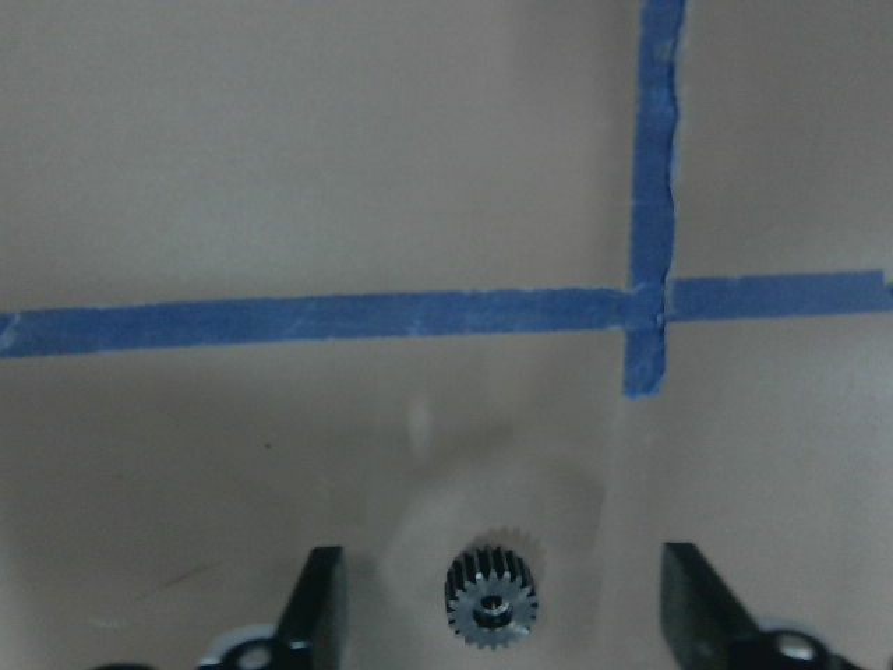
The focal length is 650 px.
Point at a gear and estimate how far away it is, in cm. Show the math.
Location: (491, 596)
Endpoints: (447, 606), (534, 587)
Size in the image = sqrt((534 - 447)^2 + (606 - 587)^2) = 89 px
Real size ≈ 2.2 cm
Distance from the camera = focal length * real size / size in the image = 650 * 2.2 / 89 = 16.1 cm
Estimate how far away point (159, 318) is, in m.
0.140
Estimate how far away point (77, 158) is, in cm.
13.1
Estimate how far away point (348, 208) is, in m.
0.137
